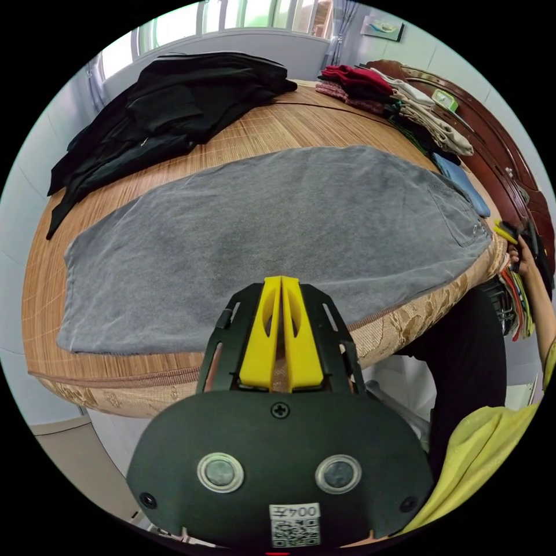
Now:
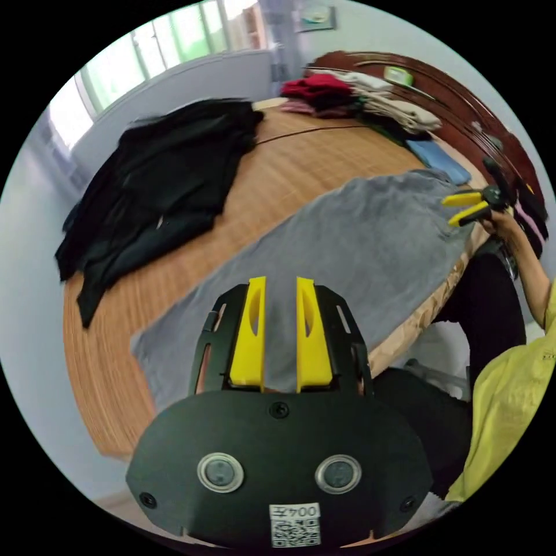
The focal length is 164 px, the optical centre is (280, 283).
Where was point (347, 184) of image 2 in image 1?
[354, 146]
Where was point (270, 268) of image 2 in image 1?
[223, 192]
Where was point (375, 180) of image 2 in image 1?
[389, 155]
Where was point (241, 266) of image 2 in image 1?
[192, 185]
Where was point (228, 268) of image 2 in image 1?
[178, 185]
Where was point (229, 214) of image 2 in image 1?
[211, 145]
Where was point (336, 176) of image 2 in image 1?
[344, 143]
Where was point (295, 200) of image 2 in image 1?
[288, 147]
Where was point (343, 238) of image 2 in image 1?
[328, 188]
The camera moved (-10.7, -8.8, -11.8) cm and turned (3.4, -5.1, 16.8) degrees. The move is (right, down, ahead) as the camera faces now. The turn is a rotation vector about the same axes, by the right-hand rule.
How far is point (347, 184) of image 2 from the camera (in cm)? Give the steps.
Same point in image 1: (354, 146)
Lens distortion: too large to triangulate
Depth ≈ 49.1 cm
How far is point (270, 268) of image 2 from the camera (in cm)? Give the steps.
Same point in image 1: (223, 192)
Lens distortion: too large to triangulate
Depth ≈ 42.7 cm
